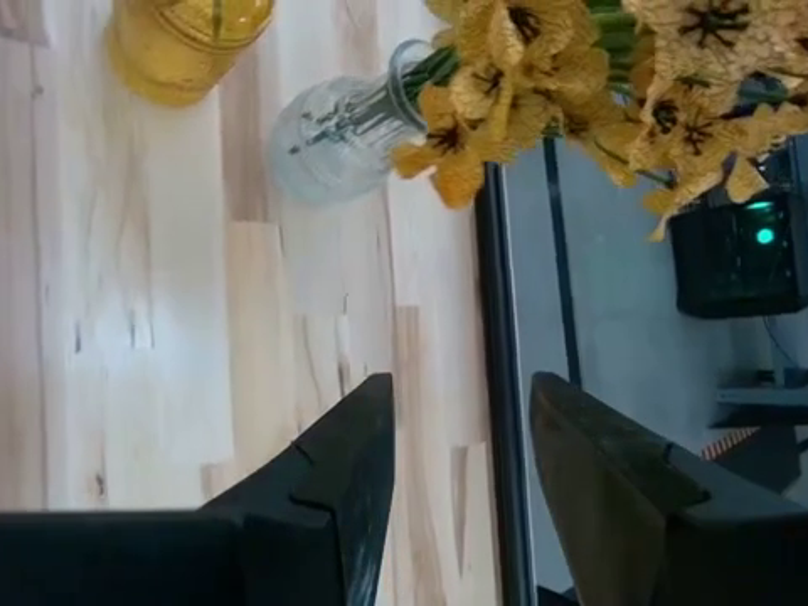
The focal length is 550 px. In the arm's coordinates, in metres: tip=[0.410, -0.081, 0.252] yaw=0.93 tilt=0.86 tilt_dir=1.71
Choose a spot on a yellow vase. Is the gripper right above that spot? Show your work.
Yellow vase: at (174, 47)
Going straight down, the gripper lands at: (139, 408)
Error right in the image: about -0.019 m, after correcting for the viewing angle (in raw pixels, the point is right of the landing spot)
Error up in the image: about 0.176 m
Image right, in the arm's axes = (cos(yaw), sin(yaw)) = (cos(0.93), sin(0.93)) = (0.598, 0.802)
Image up, in the arm's axes = (-sin(yaw), cos(yaw)) = (-0.802, 0.598)
Move = error right * image right + error up * image up = -0.019 * (0.598, 0.802) + 0.176 * (-0.802, 0.598) = (-0.153, 0.090) m
New position = tip + move = (0.410, -0.081) + (-0.153, 0.090) = (0.257, 0.009) m
Length of the move = sqrt((-0.153)^2 + 0.090^2) = 0.178 m
Lined up (within 0.02 m)? 0.178 >= 0.02, so no
